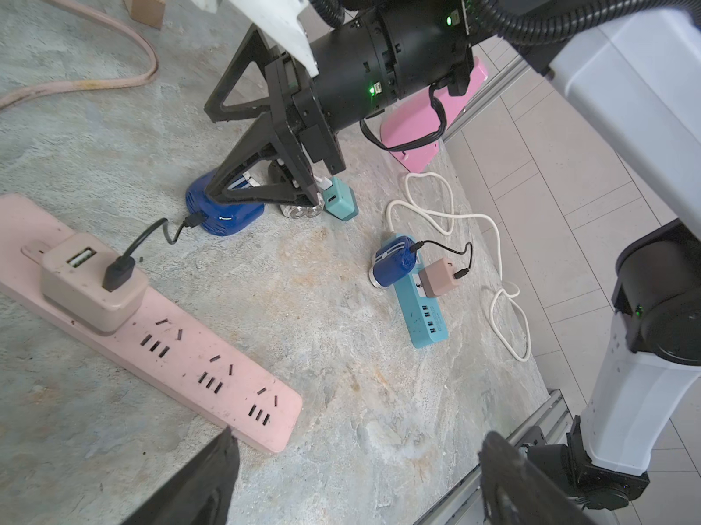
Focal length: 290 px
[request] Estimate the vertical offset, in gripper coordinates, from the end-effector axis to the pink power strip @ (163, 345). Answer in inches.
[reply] down 1.8
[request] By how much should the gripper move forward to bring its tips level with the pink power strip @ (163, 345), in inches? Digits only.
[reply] 3.9
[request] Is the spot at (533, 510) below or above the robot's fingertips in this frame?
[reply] below
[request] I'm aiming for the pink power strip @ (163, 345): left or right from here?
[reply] left
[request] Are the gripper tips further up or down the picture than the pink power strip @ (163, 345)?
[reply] down
